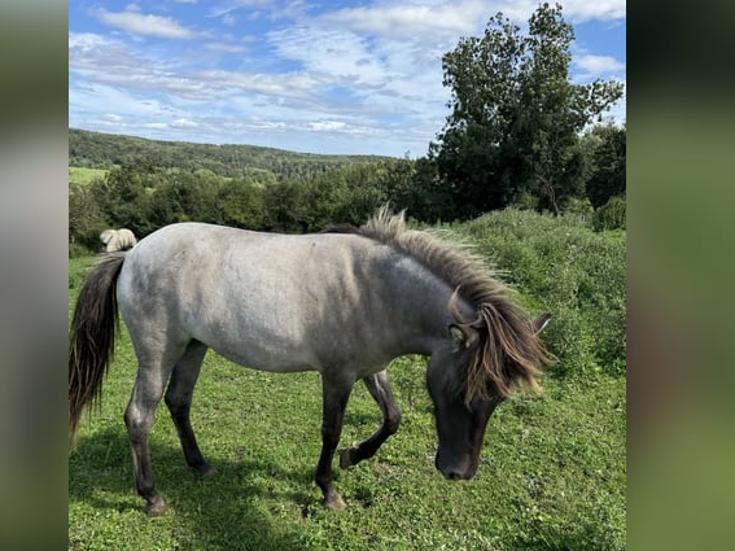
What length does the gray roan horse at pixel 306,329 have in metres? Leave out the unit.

2.12

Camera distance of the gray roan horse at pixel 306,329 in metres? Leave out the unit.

2.86

